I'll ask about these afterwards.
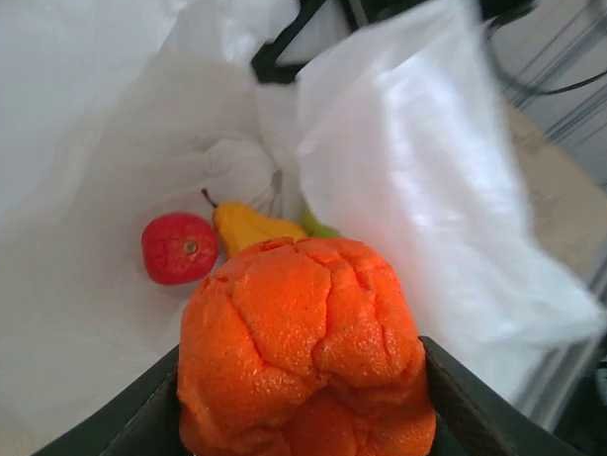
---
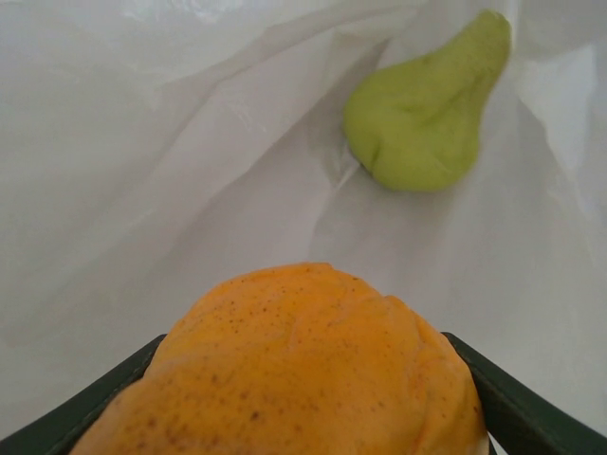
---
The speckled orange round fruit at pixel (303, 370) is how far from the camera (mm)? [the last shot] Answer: 63 mm.
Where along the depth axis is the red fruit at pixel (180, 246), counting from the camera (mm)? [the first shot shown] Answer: About 281 mm from the camera.
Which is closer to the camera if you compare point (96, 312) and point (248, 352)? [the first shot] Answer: Should be point (248, 352).
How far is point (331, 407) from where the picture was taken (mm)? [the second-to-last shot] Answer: It's roughly 74 mm from the lens.
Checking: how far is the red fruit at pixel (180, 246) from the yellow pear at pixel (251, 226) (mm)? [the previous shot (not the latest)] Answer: Around 57 mm.
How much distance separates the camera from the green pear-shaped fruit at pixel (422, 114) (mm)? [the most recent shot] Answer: It's about 173 mm away.
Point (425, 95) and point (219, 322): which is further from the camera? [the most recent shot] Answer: It would be point (425, 95).
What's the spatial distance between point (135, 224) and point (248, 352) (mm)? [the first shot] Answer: Approximately 304 mm.
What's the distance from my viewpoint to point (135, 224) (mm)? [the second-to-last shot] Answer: The depth is 339 mm.
